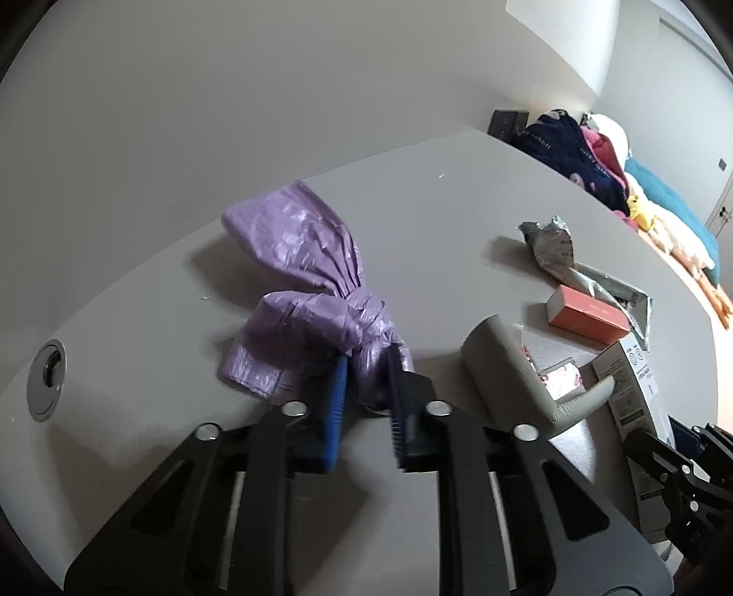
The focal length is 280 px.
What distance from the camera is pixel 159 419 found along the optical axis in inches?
3.94

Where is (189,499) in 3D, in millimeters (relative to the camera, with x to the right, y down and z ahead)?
(-40, 46, 40)

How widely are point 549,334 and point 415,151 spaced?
0.770ft

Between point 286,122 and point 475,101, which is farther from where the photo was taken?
point 475,101

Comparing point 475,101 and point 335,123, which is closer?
point 335,123

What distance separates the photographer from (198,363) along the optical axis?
12.2cm

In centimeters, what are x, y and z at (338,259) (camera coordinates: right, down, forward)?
(-1.5, -1.7, 14.0)

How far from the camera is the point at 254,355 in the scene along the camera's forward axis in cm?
12.3

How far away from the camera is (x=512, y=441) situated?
6.2cm

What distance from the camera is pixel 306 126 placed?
0.193m

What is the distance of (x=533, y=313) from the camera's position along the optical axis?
157mm

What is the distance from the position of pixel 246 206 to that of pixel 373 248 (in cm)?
8.3

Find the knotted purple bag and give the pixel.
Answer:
[312, 294]

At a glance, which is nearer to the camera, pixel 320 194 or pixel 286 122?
pixel 286 122

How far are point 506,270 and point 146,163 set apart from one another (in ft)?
0.815

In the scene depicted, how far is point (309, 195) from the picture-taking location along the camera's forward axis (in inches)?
6.44

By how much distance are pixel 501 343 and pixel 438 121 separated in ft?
0.996

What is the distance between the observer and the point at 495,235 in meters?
0.202
